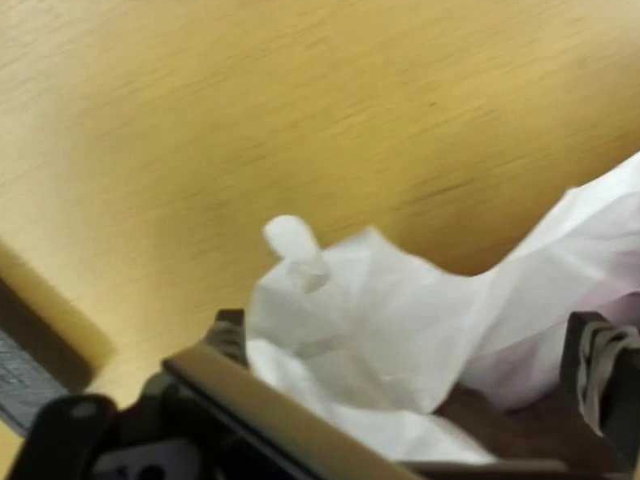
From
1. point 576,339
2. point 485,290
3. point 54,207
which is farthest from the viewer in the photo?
point 54,207

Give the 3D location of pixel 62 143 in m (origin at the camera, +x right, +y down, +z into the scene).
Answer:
(-0.144, -0.054, 0.327)

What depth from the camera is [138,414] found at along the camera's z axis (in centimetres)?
11.0

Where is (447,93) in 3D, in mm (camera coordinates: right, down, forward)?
(64, -74, 304)

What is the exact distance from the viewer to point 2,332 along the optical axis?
32.9 centimetres

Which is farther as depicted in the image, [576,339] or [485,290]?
[485,290]

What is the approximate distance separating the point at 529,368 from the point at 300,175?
155mm

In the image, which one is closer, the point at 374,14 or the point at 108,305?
the point at 374,14

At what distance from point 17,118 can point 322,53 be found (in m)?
0.173

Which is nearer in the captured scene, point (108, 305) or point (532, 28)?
point (532, 28)

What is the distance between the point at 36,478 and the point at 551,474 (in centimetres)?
7.8

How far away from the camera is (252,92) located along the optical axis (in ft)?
1.021

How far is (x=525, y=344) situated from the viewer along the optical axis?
0.307 meters

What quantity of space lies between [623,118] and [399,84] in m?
0.111

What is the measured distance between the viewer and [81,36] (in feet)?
1.014

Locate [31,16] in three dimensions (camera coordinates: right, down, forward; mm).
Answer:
(-152, -117, 308)

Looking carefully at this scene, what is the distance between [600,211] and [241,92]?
184mm

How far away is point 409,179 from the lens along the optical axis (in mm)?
319

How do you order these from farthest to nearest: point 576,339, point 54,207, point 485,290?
point 54,207
point 485,290
point 576,339

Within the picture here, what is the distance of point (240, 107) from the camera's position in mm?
314

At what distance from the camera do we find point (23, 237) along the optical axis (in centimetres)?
34.7

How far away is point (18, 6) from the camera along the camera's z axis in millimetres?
307

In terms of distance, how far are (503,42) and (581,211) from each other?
9.0 cm
